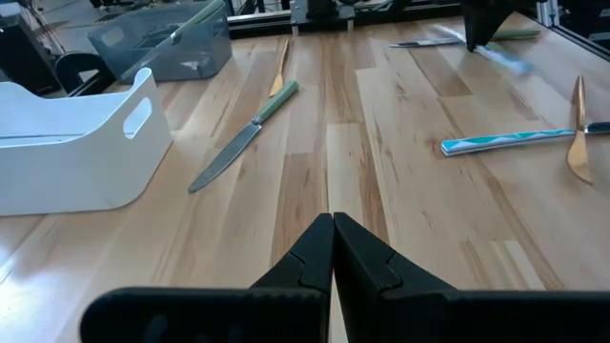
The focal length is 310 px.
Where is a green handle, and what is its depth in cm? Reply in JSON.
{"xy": [282, 95], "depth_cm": 39.1}
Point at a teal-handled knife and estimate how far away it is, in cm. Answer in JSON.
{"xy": [246, 134], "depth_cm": 34.4}
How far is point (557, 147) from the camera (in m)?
0.272
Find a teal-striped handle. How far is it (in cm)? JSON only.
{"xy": [456, 147], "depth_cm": 27.5}
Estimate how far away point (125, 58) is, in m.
0.464
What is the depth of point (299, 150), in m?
0.313
